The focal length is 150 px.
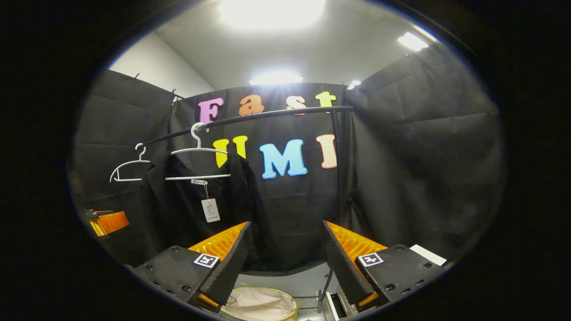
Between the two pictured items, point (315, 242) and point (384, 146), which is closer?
point (384, 146)

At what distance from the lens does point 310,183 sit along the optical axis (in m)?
1.028

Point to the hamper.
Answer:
[261,303]

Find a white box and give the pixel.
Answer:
(332, 307)

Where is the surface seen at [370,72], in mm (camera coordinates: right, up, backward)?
(1504, 1872, -1736)

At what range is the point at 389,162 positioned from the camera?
0.755 metres

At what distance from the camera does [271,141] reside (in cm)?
107.1

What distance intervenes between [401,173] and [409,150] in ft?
0.555

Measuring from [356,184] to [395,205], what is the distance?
37.8 centimetres

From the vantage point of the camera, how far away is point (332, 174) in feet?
3.431

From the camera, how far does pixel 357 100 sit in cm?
101.3

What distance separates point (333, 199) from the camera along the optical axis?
1.031m

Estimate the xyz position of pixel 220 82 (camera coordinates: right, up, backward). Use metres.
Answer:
(-1.271, 1.742, -2.082)

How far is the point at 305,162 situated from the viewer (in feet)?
3.437

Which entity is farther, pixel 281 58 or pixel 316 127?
pixel 281 58

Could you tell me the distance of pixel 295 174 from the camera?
1.033 metres

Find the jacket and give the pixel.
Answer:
[178, 209]

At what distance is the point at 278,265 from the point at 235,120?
128.6cm

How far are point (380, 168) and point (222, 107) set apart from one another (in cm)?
136.3

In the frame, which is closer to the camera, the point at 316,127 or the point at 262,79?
the point at 316,127
